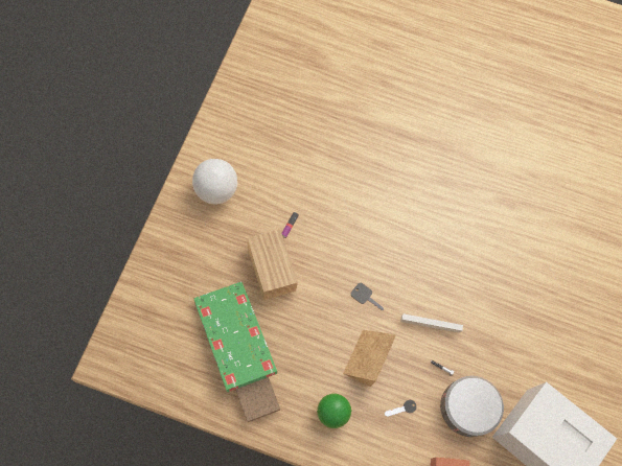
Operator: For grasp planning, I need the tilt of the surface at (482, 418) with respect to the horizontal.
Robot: 0°.
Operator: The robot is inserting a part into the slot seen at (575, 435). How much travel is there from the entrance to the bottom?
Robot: 0.7cm.
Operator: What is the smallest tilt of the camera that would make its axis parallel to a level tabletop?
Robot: 68°.
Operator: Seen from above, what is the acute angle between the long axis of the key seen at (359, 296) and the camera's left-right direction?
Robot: 38°.
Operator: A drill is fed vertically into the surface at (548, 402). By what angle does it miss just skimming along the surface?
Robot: 90°.
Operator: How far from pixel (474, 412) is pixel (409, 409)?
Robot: 9.2cm.
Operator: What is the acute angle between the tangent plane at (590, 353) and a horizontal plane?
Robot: 0°.
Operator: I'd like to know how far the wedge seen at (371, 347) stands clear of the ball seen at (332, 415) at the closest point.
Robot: 3.6cm.
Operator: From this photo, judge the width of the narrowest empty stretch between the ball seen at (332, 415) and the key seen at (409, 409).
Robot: 5.5cm.
